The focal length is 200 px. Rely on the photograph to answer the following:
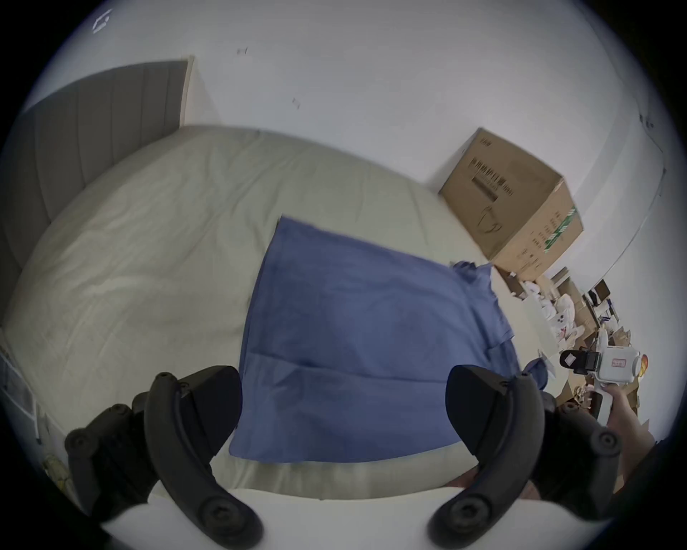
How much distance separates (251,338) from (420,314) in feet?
0.933

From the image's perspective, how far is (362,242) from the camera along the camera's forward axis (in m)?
0.425

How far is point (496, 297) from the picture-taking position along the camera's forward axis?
49.9 cm

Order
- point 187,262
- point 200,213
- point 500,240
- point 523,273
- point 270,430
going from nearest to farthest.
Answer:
1. point 270,430
2. point 187,262
3. point 200,213
4. point 500,240
5. point 523,273

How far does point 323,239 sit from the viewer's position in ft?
1.259

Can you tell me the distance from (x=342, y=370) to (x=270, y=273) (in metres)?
0.172

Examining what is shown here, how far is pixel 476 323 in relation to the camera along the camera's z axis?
0.403m

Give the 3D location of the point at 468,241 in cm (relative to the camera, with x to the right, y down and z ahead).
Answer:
(52.8, -14.5, 74.8)

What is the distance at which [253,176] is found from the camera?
44.7 cm

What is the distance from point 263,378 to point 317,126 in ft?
3.346

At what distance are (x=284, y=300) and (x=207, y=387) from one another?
0.216 m

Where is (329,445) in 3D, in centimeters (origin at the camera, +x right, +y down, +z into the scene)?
(-1.6, 19.0, 17.5)

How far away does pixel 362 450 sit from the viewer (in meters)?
0.181

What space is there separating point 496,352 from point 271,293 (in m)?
0.475

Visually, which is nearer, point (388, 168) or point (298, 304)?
point (298, 304)

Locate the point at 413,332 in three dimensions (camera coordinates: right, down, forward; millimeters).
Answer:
(117, 96, 322)

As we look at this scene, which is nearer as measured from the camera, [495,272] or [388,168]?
[495,272]

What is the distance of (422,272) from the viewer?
0.439m

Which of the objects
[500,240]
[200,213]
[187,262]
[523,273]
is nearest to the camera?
[187,262]

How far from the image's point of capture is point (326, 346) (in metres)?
0.253

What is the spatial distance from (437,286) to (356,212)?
268 mm

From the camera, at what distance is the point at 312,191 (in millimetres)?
496
